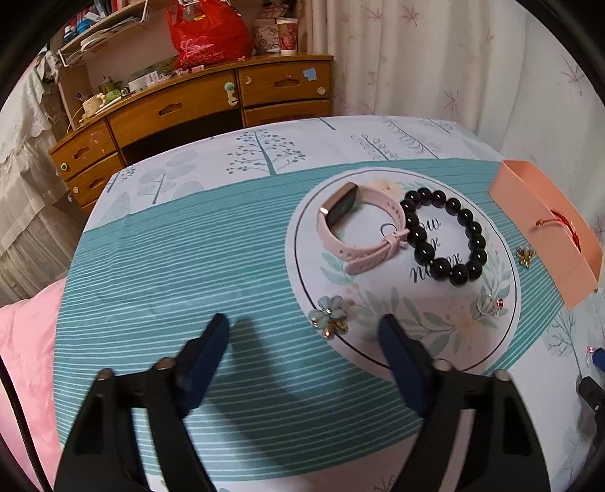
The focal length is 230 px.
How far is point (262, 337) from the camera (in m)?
0.122
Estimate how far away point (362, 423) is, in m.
0.092
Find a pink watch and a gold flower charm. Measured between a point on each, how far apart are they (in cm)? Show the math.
Pink watch: pixel (360, 260), depth ≈ 13.1 cm
Gold flower charm: pixel (326, 318), depth ≈ 12.7 cm
Gap across the image ≈ 3.8 cm
Depth gap = 13.1 − 12.7 = 0.4 cm
Distance = √(gap across the image² + depth gap²) = √(3.8² + 0.4²) = 3.8 cm
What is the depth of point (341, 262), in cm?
15.0
